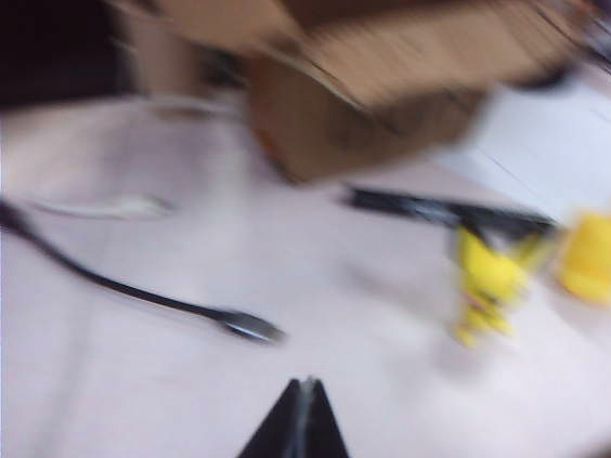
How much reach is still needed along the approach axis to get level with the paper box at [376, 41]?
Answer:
The paper box at [376, 41] is 8.4 in ahead.
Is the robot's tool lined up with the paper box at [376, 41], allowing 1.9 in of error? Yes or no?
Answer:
Yes
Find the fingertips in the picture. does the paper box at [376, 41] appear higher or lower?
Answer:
The paper box at [376, 41] is higher in the picture.
